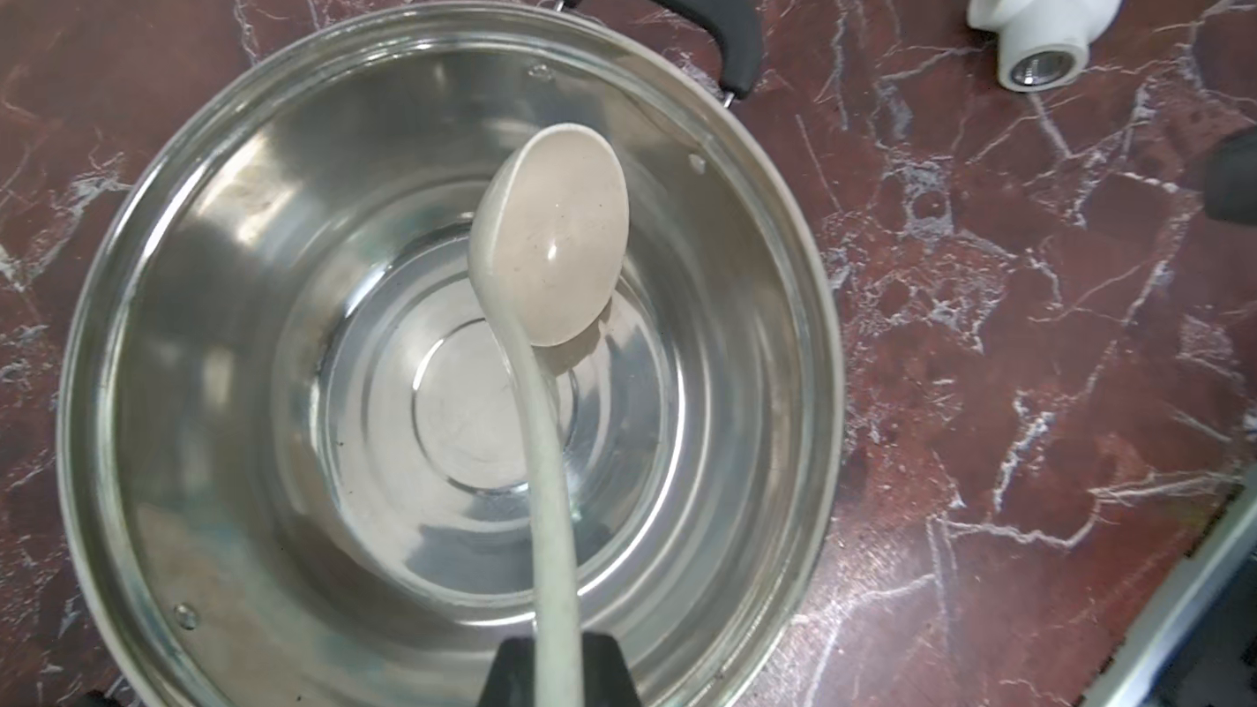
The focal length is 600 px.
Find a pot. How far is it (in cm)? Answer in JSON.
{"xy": [288, 432], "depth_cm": 27.3}
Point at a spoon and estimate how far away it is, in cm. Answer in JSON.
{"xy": [547, 242], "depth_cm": 25.7}
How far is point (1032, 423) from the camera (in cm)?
30.6
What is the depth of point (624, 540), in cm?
28.9
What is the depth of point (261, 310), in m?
0.257
